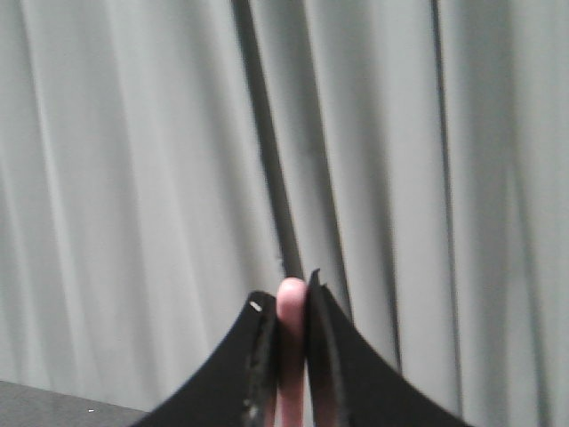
How far away does the pale curtain located at column 133, row 178 sit from the point where this was shot (cm)? Leave out the unit.
72.5
I want to know how far the spot at column 422, row 150 is from the camera. Give it in cm. Leave out the unit.
54.3
the depth at the spot at column 34, row 284 (cm)? Leave out the unit.
87.9
please estimate depth for the chopstick located at column 290, row 356
Give it in cm. Leave out the unit.
10.5
Determine whether the spot at column 121, row 245 or the spot at column 513, row 382 is closer to the camera.
spot at column 513, row 382
